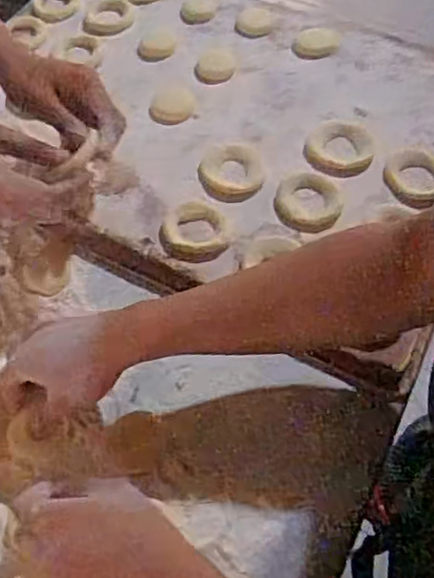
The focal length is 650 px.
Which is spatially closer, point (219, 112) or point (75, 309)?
point (75, 309)

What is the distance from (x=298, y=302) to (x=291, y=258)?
0.115 feet

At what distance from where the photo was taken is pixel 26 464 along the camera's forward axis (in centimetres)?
54.0

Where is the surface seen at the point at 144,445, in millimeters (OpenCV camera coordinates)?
(-61, 128, 554)

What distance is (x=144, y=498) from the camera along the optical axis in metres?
0.529

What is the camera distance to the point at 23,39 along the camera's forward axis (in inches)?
30.75

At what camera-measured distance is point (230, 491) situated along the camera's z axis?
0.538m

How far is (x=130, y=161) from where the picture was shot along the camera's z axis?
681 millimetres

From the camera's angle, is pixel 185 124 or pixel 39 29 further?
pixel 39 29

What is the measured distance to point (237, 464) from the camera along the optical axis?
0.550m

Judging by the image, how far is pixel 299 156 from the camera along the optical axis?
0.698 meters

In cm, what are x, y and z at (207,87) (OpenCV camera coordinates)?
(-1.1, -24.0, 75.3)

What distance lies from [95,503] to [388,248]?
0.300 metres

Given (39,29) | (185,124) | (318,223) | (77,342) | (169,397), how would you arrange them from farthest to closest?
(39,29) > (185,124) > (318,223) > (169,397) > (77,342)

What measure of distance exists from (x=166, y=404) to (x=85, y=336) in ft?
0.362

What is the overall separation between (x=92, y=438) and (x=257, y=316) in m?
0.174

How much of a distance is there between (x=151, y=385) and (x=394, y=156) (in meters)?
0.350

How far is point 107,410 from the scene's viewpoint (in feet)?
1.862

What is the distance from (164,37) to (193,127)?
0.169m

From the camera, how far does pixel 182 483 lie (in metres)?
0.539

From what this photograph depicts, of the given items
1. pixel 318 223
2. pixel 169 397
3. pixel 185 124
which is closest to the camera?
pixel 169 397

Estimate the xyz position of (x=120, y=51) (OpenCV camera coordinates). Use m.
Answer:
(-0.120, -0.298, 0.778)

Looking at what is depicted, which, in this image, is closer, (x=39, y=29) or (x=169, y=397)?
(x=169, y=397)
